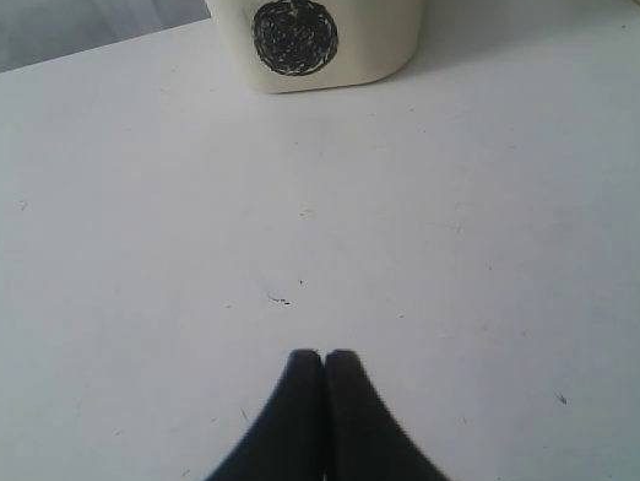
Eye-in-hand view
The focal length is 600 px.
**What's the front-to-back distance from the spot at 429,290 to the circle bin at 330,58, relative to the camera? Reply in plain English.**
Looks like 0.158 meters.

**Can you tell how far the spot at 560,291 is from the camera? Reply in plain English.**
0.289 meters, roughly.

**Give me the depth of the spot at 175,471. Reply in plain English.**
0.265 meters, roughly.

**At what distance from the camera does the spot at 354,219 appear? Reply in plain English.**
Depth: 0.364 meters.

**Please determine how far apart the circle bin at 330,58 and the spot at 373,203 are. Reply in plain English.**
Approximately 0.152 meters.

**Depth of the spot at 173,182 minus depth of the spot at 443,380? Reply in plain English.**
About 0.178 meters.

**Distance of the spot at 373,203 from the lens? Reply in plain English.**
Approximately 0.372 meters.

